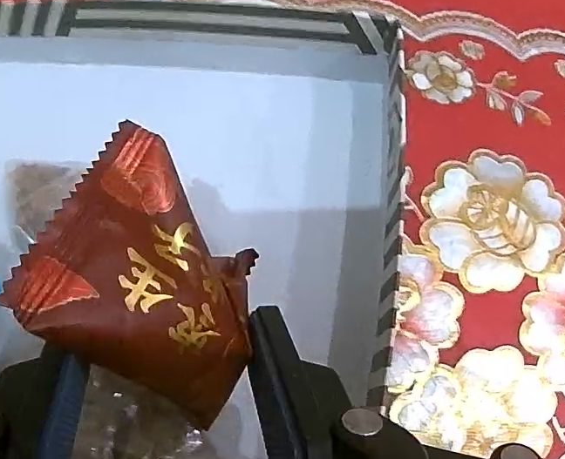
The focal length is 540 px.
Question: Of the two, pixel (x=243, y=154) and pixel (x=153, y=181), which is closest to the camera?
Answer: Pixel (x=153, y=181).

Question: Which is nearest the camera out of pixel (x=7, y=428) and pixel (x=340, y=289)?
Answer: Pixel (x=7, y=428).

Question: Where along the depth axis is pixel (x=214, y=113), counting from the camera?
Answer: Roughly 202 mm.

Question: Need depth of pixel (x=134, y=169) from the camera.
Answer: Roughly 103 mm.

